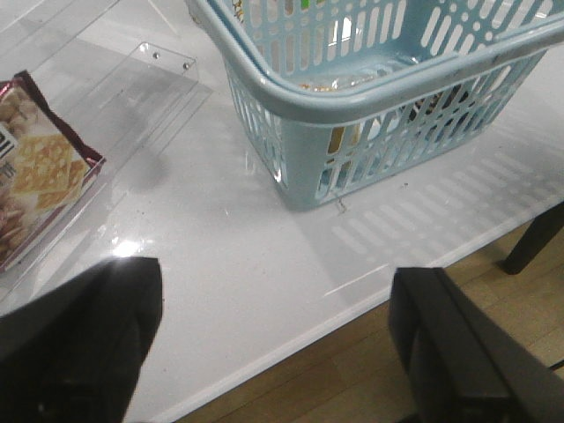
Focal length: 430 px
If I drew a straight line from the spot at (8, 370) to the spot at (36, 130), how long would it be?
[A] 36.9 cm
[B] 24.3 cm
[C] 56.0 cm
A
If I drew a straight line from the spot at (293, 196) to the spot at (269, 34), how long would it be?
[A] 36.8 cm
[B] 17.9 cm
B
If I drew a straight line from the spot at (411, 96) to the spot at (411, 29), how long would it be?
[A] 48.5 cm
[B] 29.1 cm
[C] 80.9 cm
B
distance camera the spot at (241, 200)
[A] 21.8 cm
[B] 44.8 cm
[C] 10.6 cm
B
